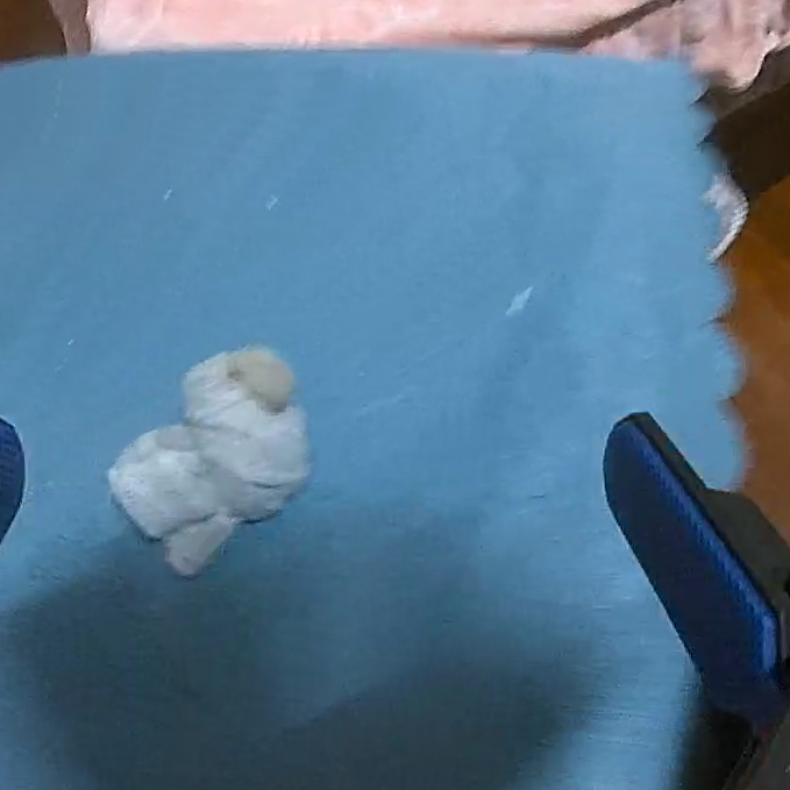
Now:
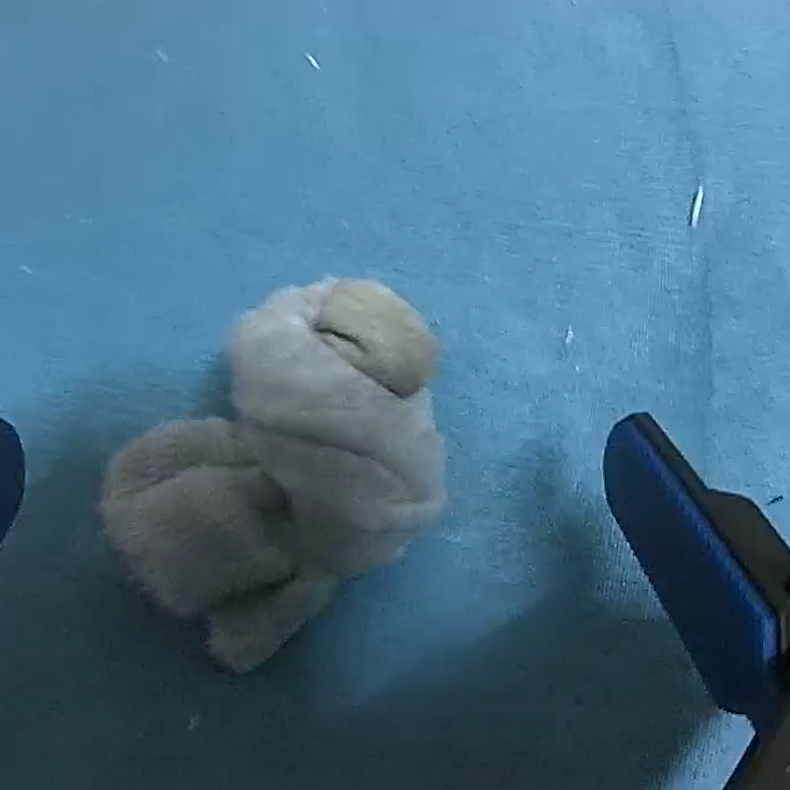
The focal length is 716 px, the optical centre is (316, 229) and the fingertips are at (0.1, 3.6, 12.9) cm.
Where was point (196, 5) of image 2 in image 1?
[192, 152]
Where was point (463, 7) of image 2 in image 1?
[388, 145]
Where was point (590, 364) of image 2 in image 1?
[424, 403]
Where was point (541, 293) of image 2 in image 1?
[401, 356]
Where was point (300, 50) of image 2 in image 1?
[265, 179]
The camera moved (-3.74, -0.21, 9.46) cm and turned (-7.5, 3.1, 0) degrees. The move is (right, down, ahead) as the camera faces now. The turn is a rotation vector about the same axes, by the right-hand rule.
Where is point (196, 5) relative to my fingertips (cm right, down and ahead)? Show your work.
Same point in image 1: (192, 152)
Lens distortion: too large to triangulate
Depth by eye ≈ 25.9 cm
Right of the camera ≈ -4.6 cm
Down from the camera ≈ -8.5 cm
Offset = (right, down, depth) − fingertips = (-4.6, -8.5, 25.9) − (0.1, 3.6, 12.9) = (-4.7, -12.1, 13.0) cm
Between the fingers? no
